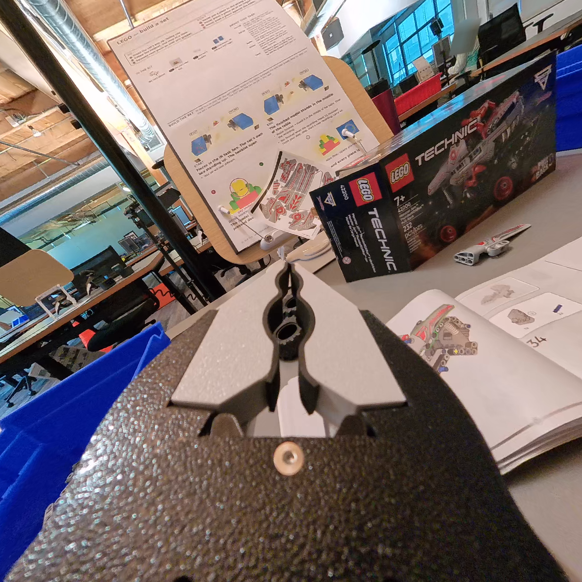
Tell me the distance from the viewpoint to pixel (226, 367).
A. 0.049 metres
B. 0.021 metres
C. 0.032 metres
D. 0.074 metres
D.
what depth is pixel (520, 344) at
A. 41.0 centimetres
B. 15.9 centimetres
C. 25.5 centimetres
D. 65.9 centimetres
B.
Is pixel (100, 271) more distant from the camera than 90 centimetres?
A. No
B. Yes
B.
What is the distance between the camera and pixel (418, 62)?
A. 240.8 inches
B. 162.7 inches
B.
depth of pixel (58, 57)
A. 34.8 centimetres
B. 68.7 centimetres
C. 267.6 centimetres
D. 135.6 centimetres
C.
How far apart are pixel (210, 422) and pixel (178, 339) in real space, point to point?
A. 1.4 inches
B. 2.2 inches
A.
